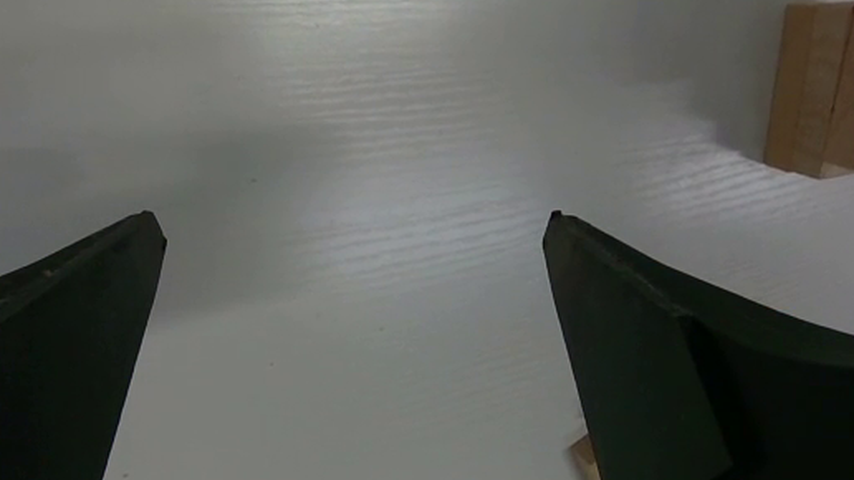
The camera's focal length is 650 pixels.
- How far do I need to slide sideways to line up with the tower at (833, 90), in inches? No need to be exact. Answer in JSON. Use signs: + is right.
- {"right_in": 8}
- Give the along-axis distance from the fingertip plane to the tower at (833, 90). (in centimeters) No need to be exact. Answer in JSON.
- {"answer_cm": 11}
